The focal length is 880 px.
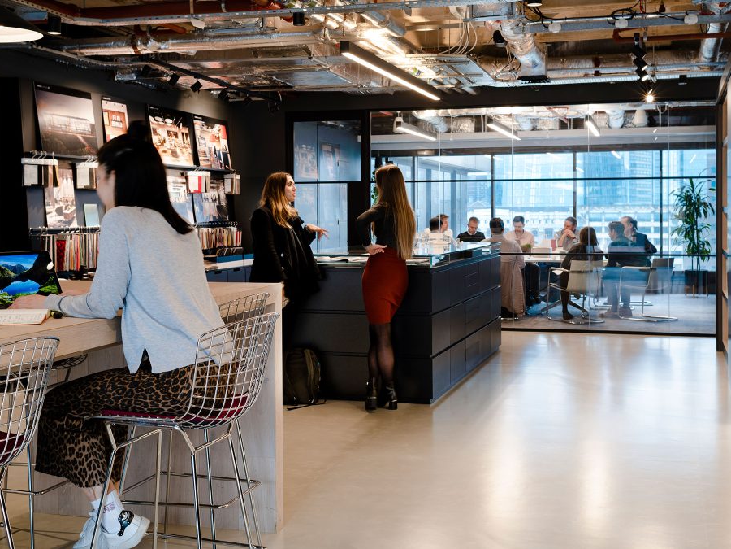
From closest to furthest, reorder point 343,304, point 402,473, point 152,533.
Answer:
point 152,533
point 402,473
point 343,304

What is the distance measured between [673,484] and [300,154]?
292 inches

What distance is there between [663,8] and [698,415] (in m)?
3.00

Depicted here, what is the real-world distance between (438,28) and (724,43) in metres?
2.76

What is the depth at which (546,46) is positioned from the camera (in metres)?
8.80

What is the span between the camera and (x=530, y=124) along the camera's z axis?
1032cm

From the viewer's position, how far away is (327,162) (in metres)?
10.9

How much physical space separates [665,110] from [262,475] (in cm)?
758

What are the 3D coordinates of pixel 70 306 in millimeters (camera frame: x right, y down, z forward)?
(-966, 104, 2888)

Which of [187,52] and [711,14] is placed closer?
[711,14]

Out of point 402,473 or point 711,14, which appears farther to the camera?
point 711,14

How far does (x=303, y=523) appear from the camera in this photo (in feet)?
12.6

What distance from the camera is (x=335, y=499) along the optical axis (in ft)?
13.7

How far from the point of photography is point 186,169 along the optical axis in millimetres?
9773

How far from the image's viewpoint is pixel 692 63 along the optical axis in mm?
8252

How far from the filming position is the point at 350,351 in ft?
20.9

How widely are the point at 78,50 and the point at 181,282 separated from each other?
196 inches

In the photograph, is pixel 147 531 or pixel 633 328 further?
pixel 633 328

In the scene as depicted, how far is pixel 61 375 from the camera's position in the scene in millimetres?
3895

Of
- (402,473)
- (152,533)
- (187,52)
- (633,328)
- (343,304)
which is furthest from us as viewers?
(633,328)

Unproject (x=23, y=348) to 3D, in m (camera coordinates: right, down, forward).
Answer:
(-0.95, 0.20, 2.44)

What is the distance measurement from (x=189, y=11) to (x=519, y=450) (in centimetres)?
394

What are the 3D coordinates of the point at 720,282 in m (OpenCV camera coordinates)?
(3.63, 0.08, 8.91)
